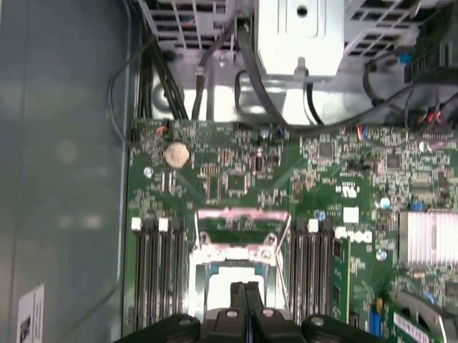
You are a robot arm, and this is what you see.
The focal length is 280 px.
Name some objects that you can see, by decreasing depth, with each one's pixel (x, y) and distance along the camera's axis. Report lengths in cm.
- black cable: [146, 69], 24.9 cm
- black cable: [308, 88], 24.9 cm
- black cable: [172, 93], 24.7 cm
- black cable: [139, 109], 24.5 cm
- black cable: [449, 106], 23.3 cm
- black cable: [406, 109], 23.1 cm
- silver heatsink: [429, 239], 22.8 cm
- black cable: [368, 89], 22.7 cm
- black cable: [151, 41], 22.3 cm
- green motherboard: [324, 224], 21.9 cm
- black cable: [227, 32], 21.0 cm
- black cable: [243, 38], 16.8 cm
- gray metal computer case: [62, 187], 14.1 cm

